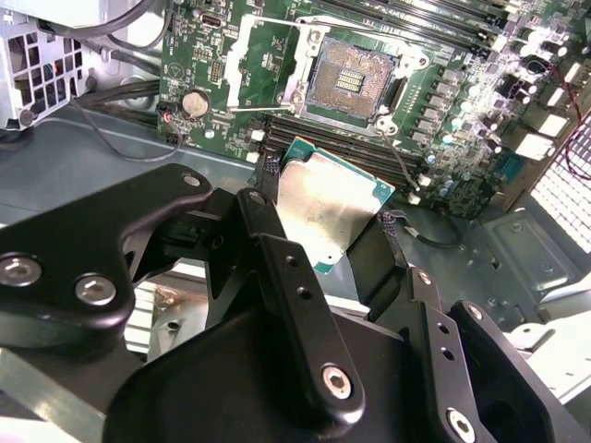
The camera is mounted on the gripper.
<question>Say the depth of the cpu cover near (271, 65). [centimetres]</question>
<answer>27.8 centimeters</answer>
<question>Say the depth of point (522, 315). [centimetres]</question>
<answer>23.2 centimeters</answer>
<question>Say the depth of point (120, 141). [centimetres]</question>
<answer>29.8 centimeters</answer>
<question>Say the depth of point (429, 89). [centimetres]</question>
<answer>28.4 centimeters</answer>
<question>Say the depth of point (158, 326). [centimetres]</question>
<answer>44.8 centimeters</answer>
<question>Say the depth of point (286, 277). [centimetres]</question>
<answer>8.3 centimeters</answer>
